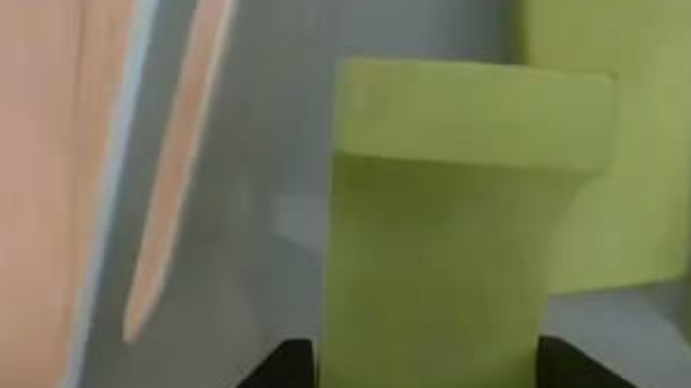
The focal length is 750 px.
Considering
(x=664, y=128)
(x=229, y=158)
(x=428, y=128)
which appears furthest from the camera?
(x=229, y=158)

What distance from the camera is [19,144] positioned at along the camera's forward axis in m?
0.155

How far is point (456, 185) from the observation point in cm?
9.0

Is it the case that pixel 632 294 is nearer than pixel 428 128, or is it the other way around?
pixel 428 128

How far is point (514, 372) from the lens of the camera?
0.305ft

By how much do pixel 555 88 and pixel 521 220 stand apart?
16 millimetres

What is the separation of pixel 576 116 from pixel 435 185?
0.059 feet

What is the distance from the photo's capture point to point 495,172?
8.9 centimetres

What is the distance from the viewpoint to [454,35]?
0.149 meters

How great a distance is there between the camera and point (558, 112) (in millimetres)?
87

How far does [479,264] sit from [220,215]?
0.266ft

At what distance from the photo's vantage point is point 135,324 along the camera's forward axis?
170 mm

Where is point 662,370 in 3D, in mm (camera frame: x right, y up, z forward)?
(70, -39, 163)

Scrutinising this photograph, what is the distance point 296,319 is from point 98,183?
0.172ft

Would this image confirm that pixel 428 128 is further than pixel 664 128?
No

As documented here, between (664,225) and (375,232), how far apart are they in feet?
0.233

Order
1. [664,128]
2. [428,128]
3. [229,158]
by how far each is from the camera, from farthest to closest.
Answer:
[229,158] → [664,128] → [428,128]

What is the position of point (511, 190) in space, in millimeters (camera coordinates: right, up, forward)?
(20, 0, 90)

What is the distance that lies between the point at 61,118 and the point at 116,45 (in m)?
0.020

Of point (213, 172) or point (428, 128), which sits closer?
point (428, 128)

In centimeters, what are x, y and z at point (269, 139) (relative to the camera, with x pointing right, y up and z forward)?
(-1.6, 1.1, 15.6)

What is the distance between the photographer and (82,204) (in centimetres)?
16.0

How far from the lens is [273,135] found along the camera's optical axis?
156 millimetres
